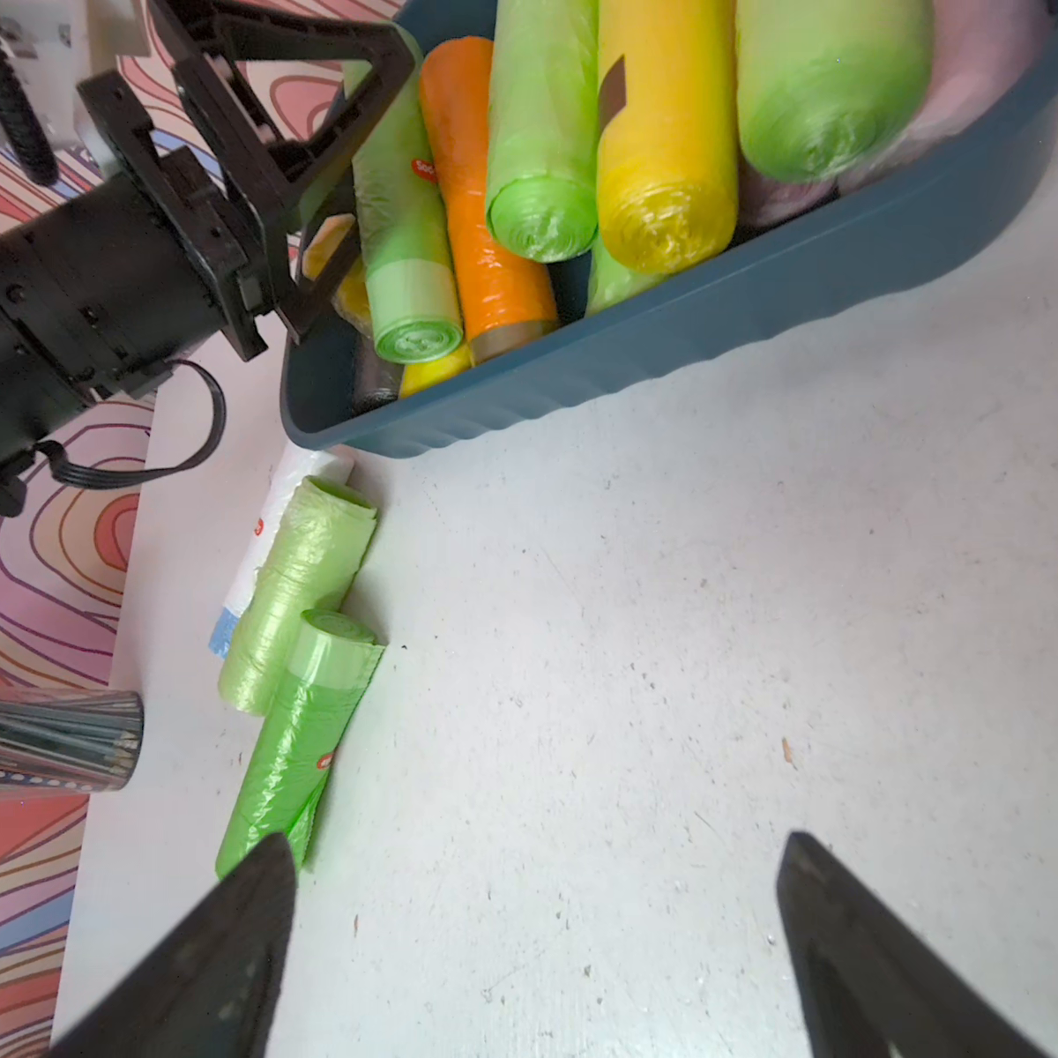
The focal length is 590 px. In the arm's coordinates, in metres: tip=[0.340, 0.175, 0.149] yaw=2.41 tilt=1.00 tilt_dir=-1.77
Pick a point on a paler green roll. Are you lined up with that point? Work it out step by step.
Paler green roll: at (337, 651)
Going straight down, the gripper lands at: (796, 814)
Error right in the image ≈ -0.225 m
Error up in the image ≈ 0.065 m
Image right, in the arm's axes = (cos(yaw), sin(yaw)) = (cos(2.41), sin(2.41)) = (-0.744, 0.668)
Image up, in the arm's axes = (-sin(yaw), cos(yaw)) = (-0.668, -0.744)
Move = error right * image right + error up * image up = -0.225 * (-0.744, 0.668) + 0.065 * (-0.668, -0.744) = (0.124, -0.199) m
Target = tip + move = (0.340, 0.175) + (0.124, -0.199) = (0.464, -0.024) m
Length of the move = sqrt(0.124^2 + (-0.199)^2) = 0.234 m
Lined up (within 0.02 m)? 0.234 >= 0.02, so no
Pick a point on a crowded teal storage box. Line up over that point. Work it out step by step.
Crowded teal storage box: at (883, 240)
Going straight down, the gripper lands at: (796, 814)
Error right in the image ≈ 0.059 m
Error up in the image ≈ 0.142 m
Image right, in the arm's axes = (cos(yaw), sin(yaw)) = (cos(2.41), sin(2.41)) = (-0.744, 0.668)
Image up, in the arm's axes = (-sin(yaw), cos(yaw)) = (-0.668, -0.744)
Move = error right * image right + error up * image up = 0.059 * (-0.744, 0.668) + 0.142 * (-0.668, -0.744) = (-0.139, -0.066) m
Target = tip + move = (0.340, 0.175) + (-0.139, -0.066) = (0.201, 0.109) m
Length of the move = sqrt((-0.139)^2 + (-0.066)^2) = 0.154 m
Lined up before moving (within 0.02 m)? 0.154 >= 0.02, so no
